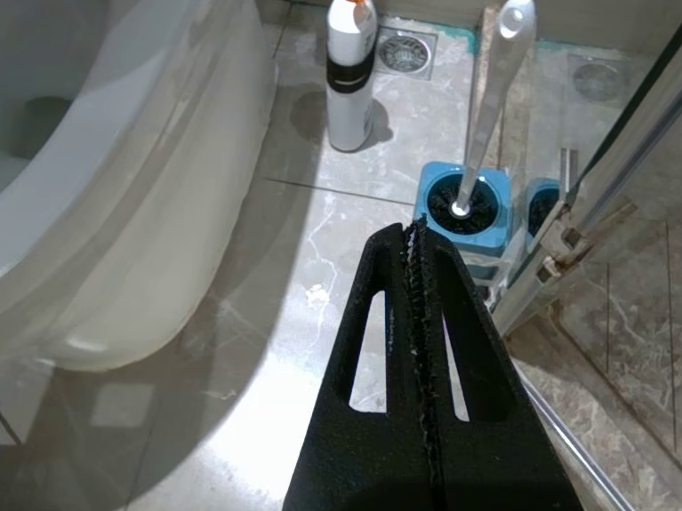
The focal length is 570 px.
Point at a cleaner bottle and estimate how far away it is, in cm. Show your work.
Location: (349, 62)
Opposite edges: (326, 60), (374, 61)
Size in the image = √((374 − 326)² + (61 − 60)²) = 48 px
Actual size ≈ 6.2 cm
Depth = focal length × actual size ÷ size in the image = 570 × 6.2 ÷ 48 = 73.6 cm
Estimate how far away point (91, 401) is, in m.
0.701
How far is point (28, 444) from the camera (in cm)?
68.0
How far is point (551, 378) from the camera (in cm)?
67.0
